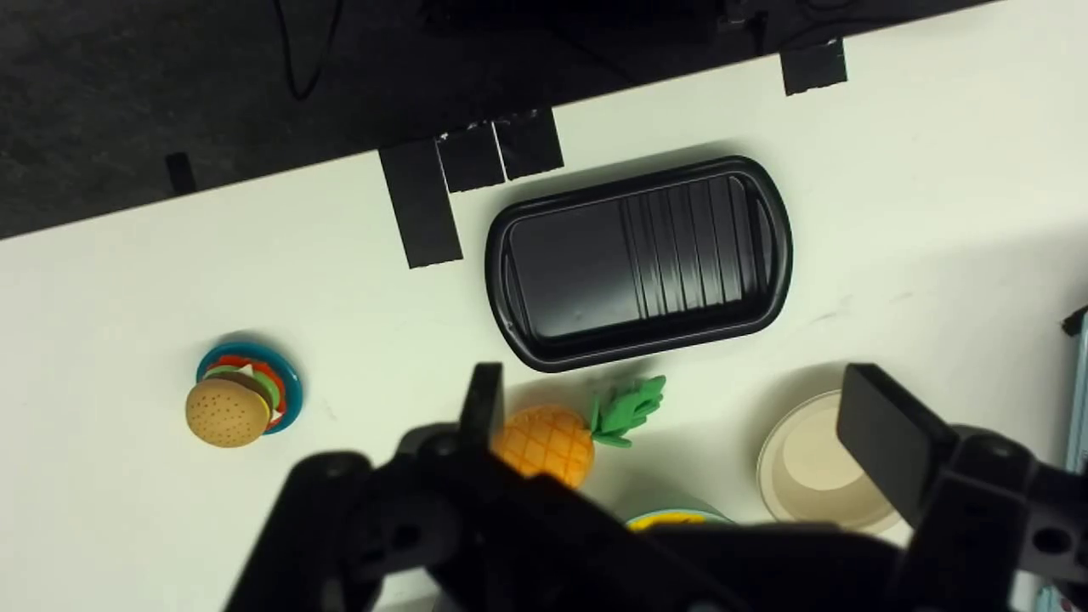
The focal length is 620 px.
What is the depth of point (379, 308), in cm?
57.4
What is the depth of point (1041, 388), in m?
0.583
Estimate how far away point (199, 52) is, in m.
1.242
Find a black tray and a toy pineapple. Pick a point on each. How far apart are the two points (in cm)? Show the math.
Black tray: at (574, 263), depth ≈ 55.1 cm
Toy pineapple: at (547, 444), depth ≈ 53.4 cm
Gap across the image ≈ 15.7 cm
Depth gap = 55.1 - 53.4 = 1.7 cm
Straight-line distance = √(gap across the image² + depth gap²) = √(15.7² + 1.7²) = 15.8 cm
